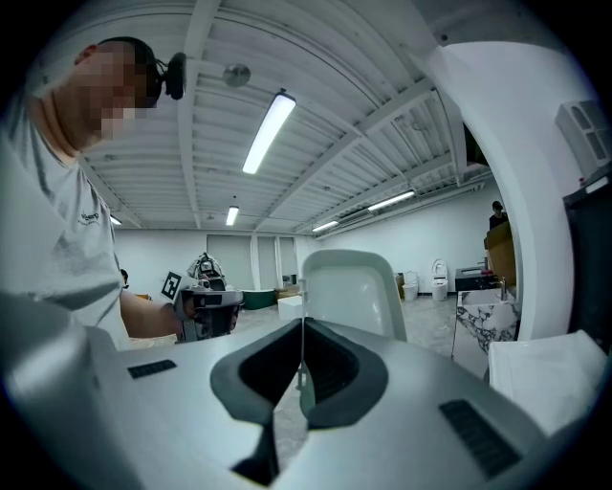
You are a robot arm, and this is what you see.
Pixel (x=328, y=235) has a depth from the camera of 572.8 cm.
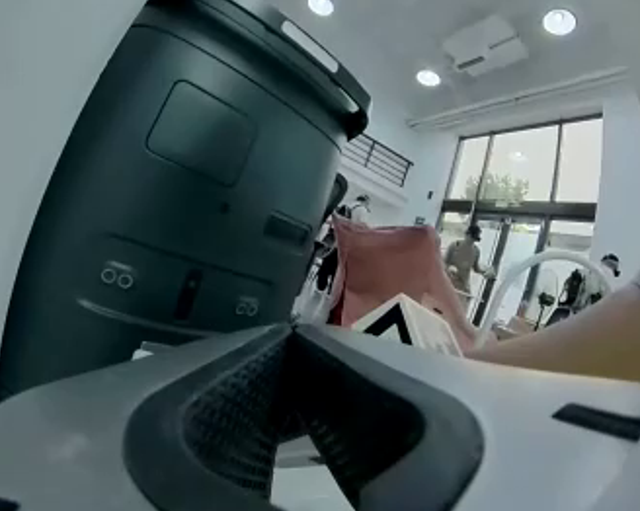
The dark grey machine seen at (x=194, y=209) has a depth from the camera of 42.5 cm.
